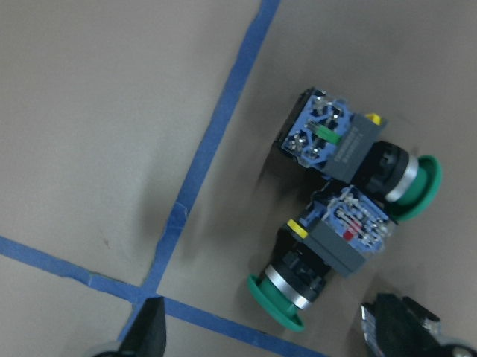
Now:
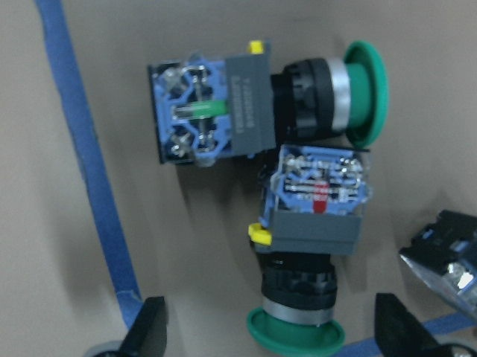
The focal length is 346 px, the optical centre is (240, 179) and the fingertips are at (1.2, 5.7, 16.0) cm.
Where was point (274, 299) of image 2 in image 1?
[279, 271]
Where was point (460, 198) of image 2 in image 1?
[421, 296]
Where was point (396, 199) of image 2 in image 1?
[383, 268]
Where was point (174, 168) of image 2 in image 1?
[269, 151]
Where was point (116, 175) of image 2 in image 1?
[232, 130]
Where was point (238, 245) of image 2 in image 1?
[270, 226]
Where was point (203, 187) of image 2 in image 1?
[277, 176]
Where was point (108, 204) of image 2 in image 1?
[214, 144]
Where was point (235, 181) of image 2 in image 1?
[298, 186]
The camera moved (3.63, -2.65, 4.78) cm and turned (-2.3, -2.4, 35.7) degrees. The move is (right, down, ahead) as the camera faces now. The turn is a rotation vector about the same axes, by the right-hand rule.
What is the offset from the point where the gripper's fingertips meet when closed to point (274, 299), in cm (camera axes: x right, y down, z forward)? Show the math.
Same point in image 1: (279, 271)
Lens distortion: small
Without the rotation = (279, 271) rotated by (2.3, 2.4, -35.7) degrees = (335, 214)
Parallax in y = 214 - 299 = -85 px
Pixels from centre = 214 - 179 = 35 px
Depth = (focal length * move down - pixels from centre * move ahead) / parallax = (346 * (-2.65) - 35 * 4.78) / (-85) = (-916.9 - 167.3) / (-85) = -1084.2 / (-85) = 12.8 cm
Right of the camera = (x - centre x) * depth / focal length = (274 - 240) * 12.8 / 346 = 1.3 cm
Down from the camera = (y - centre y) * depth / focal length = (299 - 179) * 12.8 / 346 = 4.4 cm
Offset = (right, down, depth) - fingertips = (1.3, 4.4, 12.8) - (1.2, 5.7, 16.0) = (0.1, -1.3, -3.2) cm
Is that point where the fingertips would close? maybe
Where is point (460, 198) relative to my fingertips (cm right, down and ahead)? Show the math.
Same point in image 1: (421, 296)
Lens distortion: small
Without the rotation = (421, 296) rotated by (2.3, 2.4, -35.7) degrees = (469, 151)
Parallax in y = 151 - 198 = -47 px
Pixels from centre = 151 - 179 = -28 px
Depth = (focal length * move down - pixels from centre * move ahead) / parallax = (346 * (-2.65) - (-28) * 4.78) / (-47) = (-916.9 - (-133.84)) / (-47) = -783.06 / (-47) = 16.7 cm
Right of the camera = (x - centre x) * depth / focal length = (460 - 240) * 16.7 / 346 = 10.6 cm
Down from the camera = (y - centre y) * depth / focal length = (198 - 179) * 16.7 / 346 = 0.9 cm
Offset = (right, down, depth) - fingertips = (10.6, 0.9, 16.7) - (1.2, 5.7, 16.0) = (9.4, -4.8, 0.7) cm
Is that point where the fingertips would close? no
